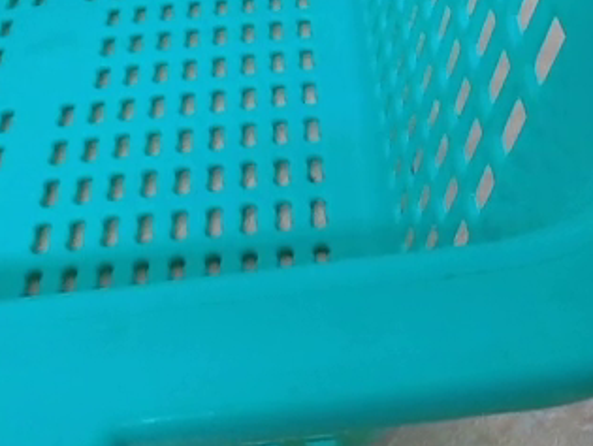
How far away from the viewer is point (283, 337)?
61mm

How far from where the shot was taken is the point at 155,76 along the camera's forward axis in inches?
9.27

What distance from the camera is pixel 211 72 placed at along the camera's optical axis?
0.232 metres

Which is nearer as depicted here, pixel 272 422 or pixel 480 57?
pixel 272 422

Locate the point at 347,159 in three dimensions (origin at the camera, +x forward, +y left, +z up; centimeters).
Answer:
(20.2, -1.4, 1.7)

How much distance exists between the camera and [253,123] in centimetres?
21.6

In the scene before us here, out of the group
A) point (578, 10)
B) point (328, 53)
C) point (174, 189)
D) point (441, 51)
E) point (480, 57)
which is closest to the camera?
point (578, 10)

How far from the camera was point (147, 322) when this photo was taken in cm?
6.3

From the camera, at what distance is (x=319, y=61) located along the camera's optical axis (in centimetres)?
22.8

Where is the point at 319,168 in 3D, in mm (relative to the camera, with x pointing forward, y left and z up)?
(204, -6, 15)

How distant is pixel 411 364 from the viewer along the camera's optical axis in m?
0.059

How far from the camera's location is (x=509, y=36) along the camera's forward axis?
0.402 feet

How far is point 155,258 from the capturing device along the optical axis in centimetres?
18.9

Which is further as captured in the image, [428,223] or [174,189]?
[174,189]

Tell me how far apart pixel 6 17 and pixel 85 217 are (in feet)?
0.330

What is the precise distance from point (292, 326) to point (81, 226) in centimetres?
15.0

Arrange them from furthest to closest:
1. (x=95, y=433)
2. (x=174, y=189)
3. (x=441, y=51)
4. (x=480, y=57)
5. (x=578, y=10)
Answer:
(x=174, y=189) → (x=441, y=51) → (x=480, y=57) → (x=578, y=10) → (x=95, y=433)

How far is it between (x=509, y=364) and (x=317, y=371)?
1.5cm

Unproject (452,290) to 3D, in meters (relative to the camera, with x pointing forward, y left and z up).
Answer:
(0.062, -0.013, -0.006)

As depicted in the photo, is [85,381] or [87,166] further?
[87,166]

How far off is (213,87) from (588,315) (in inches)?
7.10

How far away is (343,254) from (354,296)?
4.67 inches

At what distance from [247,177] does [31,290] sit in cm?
6.3
